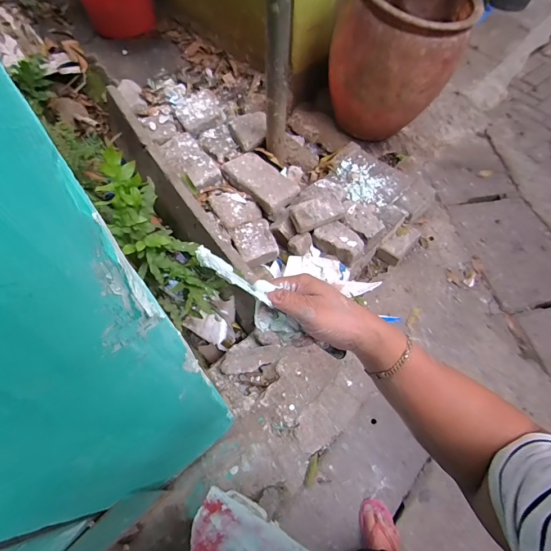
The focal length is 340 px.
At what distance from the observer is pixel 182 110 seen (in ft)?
6.068

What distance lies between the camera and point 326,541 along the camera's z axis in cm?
101.7

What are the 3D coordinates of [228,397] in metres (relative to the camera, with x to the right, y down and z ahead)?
(-0.171, 0.447, 1.236)

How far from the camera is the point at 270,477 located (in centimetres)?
109.4

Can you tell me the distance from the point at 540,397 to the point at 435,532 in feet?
2.261

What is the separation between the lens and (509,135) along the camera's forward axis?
2247 mm

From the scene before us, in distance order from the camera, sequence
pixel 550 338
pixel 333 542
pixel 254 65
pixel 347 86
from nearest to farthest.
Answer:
pixel 333 542, pixel 550 338, pixel 347 86, pixel 254 65

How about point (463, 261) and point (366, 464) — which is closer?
point (366, 464)

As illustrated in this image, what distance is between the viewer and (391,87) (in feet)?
5.066

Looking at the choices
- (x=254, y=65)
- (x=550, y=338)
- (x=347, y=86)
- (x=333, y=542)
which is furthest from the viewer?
(x=254, y=65)

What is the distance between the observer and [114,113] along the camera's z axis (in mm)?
1817

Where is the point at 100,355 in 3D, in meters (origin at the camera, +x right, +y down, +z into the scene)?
(-0.154, 0.070, 0.301)

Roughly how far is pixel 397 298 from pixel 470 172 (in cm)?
110.6

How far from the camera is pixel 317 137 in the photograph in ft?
6.481

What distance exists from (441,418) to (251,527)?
308 millimetres

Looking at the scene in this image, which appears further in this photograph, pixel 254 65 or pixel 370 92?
pixel 254 65

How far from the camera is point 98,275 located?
22.6 centimetres

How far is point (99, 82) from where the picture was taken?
221.6cm

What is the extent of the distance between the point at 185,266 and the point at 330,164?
3.360 feet

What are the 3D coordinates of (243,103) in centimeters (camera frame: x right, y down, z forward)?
(-18.5, -98.3, 196.6)

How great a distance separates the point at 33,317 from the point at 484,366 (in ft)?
5.057

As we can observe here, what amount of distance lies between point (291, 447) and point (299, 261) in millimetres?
701

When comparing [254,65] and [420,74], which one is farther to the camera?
[254,65]
